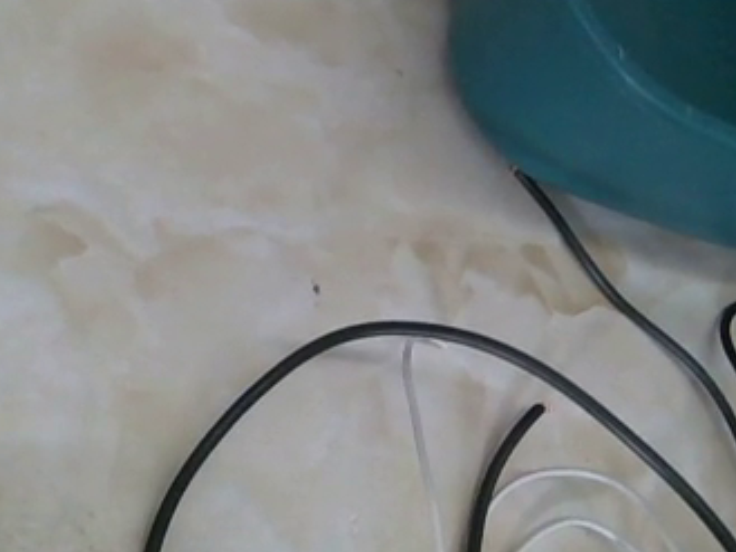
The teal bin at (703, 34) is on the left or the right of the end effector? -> With respect to the fingers, the teal bin at (703, 34) is located on the right.
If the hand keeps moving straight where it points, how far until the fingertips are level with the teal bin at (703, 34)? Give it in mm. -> Ignoring sideways offset, the teal bin at (703, 34) is ahead of the fingertips along the tool axis by 247 mm.
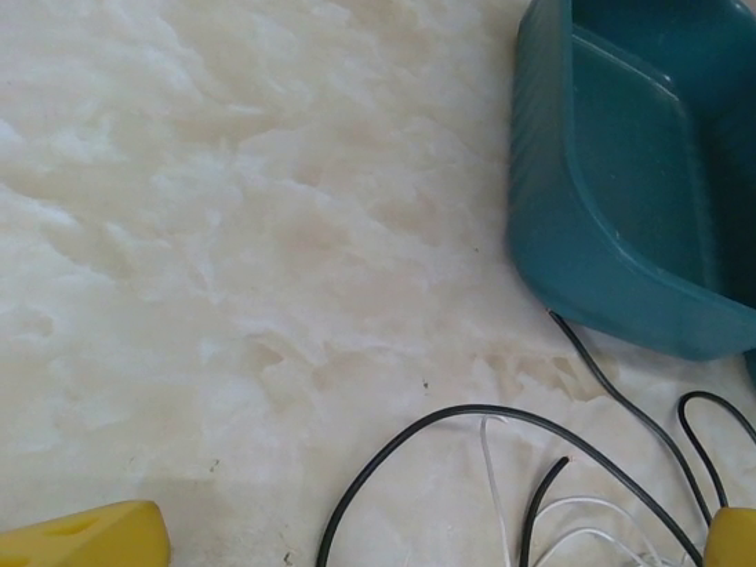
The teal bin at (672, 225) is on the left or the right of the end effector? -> With respect to the fingers, the teal bin at (672, 225) is located on the right.
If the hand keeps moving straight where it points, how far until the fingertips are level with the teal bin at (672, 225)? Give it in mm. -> Ignoring sideways offset, the teal bin at (672, 225) is ahead of the fingertips along the tool axis by 247 mm.
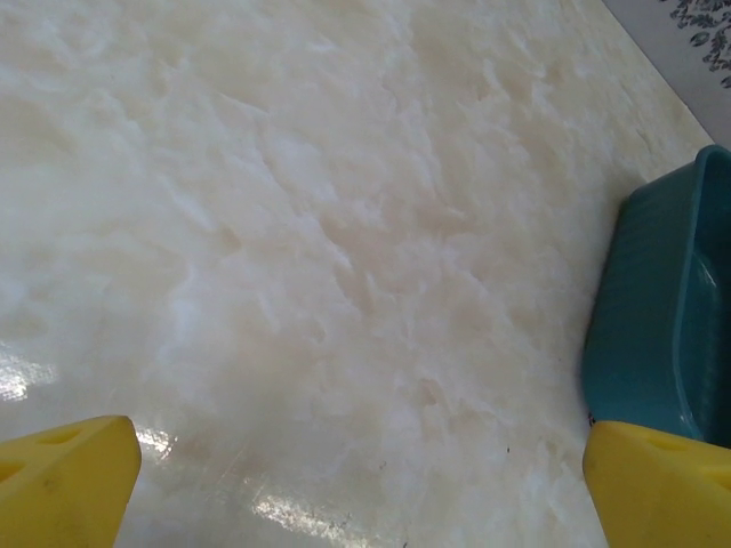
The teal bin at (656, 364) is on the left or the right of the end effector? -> With respect to the fingers, the teal bin is located on the right.
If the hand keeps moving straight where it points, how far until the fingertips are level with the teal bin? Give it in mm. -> Ignoring sideways offset, the teal bin is ahead of the fingertips along the tool axis by 122 mm.
